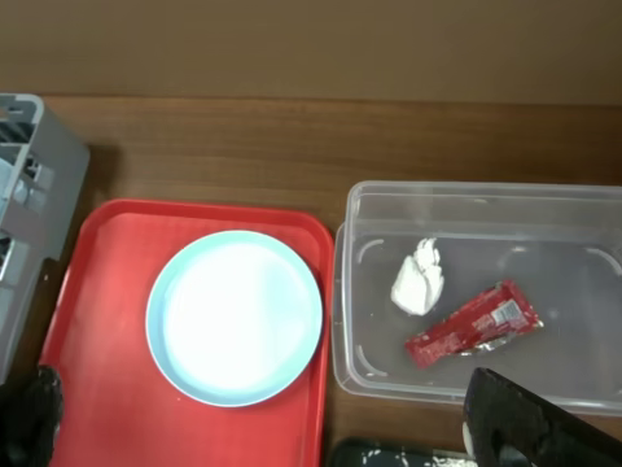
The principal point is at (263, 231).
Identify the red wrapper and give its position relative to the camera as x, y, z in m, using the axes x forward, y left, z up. (0.414, -0.233, -0.083)
